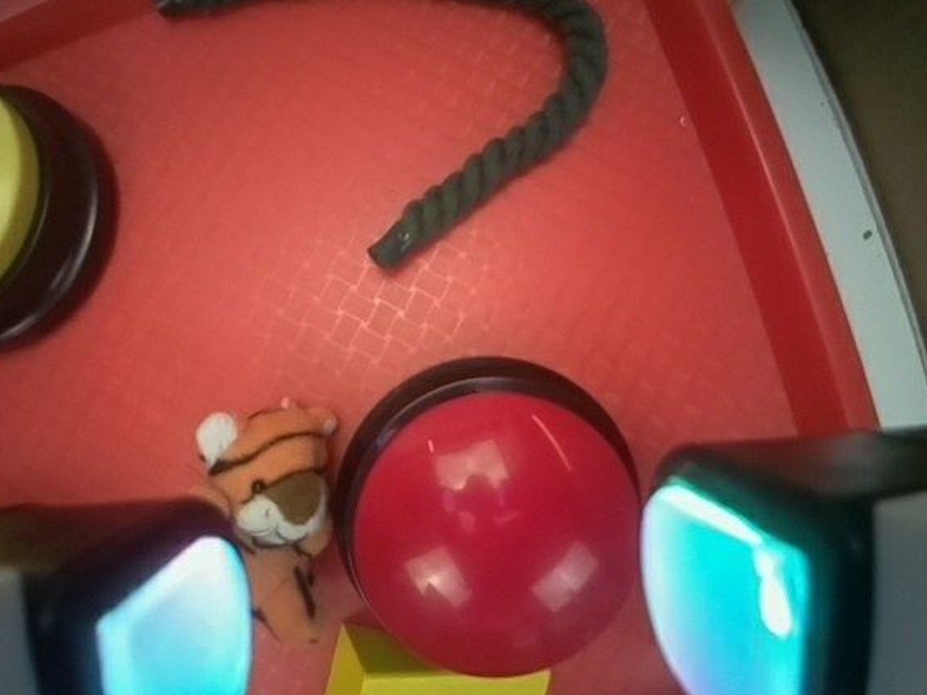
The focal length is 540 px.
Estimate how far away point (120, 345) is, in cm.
16.3
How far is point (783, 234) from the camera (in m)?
0.156
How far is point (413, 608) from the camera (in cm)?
12.6
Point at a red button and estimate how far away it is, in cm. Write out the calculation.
Pixel: (492, 529)
Edge pixels: (487, 357), (487, 676)
Size in the image = 676 - 357 = 319 px
True size ≈ 7.9 cm
Depth = focal length × true size / size in the image = 540 × 7.9 / 319 = 13.4 cm
